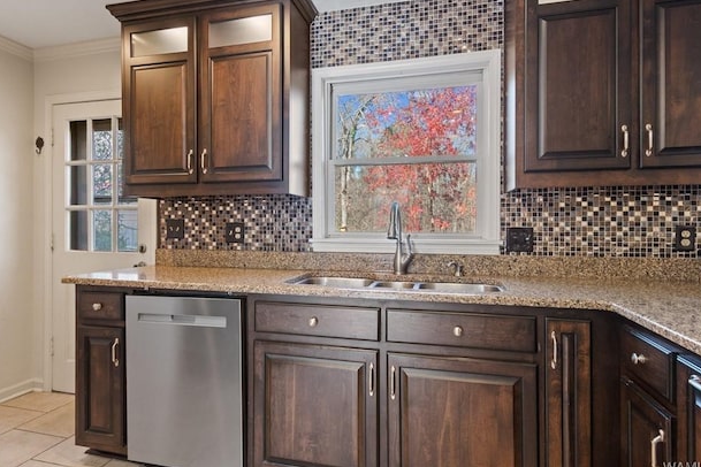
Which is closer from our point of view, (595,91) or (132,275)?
(595,91)

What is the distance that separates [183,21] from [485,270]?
2069 mm

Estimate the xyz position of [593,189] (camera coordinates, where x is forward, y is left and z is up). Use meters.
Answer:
(2.06, -1.18, 0.22)

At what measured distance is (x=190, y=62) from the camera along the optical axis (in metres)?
2.25

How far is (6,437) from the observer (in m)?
2.33

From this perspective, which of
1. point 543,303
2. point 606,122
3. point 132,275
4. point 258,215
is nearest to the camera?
point 543,303

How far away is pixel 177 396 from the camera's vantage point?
188cm

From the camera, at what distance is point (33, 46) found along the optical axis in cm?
297

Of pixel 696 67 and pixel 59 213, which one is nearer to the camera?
pixel 696 67

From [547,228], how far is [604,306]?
766 millimetres

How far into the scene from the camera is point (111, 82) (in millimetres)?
2881

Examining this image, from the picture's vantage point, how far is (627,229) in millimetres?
2029

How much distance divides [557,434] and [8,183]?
351 centimetres

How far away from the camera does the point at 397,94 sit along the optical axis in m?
2.40

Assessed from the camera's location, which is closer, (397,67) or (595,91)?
(595,91)

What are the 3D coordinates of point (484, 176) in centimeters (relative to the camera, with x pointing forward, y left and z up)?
(225, -71, 30)

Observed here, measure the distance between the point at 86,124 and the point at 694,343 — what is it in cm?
347

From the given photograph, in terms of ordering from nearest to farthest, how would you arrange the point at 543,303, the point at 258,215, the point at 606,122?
the point at 543,303, the point at 606,122, the point at 258,215

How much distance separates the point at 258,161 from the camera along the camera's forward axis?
2165 mm

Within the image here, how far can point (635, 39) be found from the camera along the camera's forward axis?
1727mm

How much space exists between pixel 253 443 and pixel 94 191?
215cm

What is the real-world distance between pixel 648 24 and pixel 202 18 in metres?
2.07

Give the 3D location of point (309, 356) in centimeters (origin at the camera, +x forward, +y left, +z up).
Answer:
(174, 17, -51)
